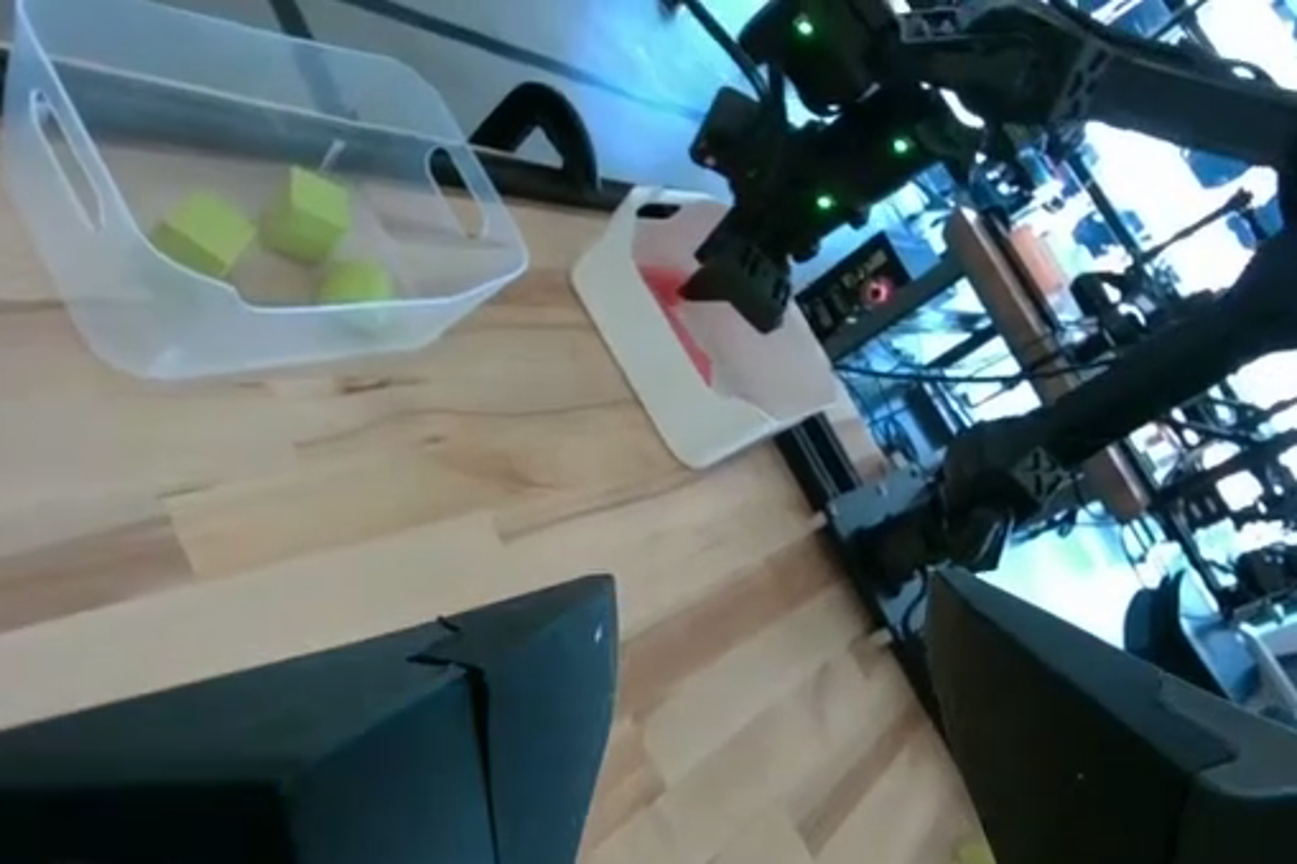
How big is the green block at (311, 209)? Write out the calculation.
Physical size ≈ 4.4 cm
Edges: (289, 255), (326, 180)
Apparent size = √((326 − 289)² + (255 − 180)²) = 84 px
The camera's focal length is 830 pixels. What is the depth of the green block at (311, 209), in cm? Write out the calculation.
Depth = focal length × physical size / apparent size = 830 × 4.4 / 84 = 43.5 cm
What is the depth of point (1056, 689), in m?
0.073
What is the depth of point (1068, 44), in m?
0.420
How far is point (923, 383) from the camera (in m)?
2.785
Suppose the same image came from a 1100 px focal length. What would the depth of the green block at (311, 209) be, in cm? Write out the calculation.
Depth = focal length × physical size / apparent size = 1100 × 4.4 / 84 = 57.6 cm
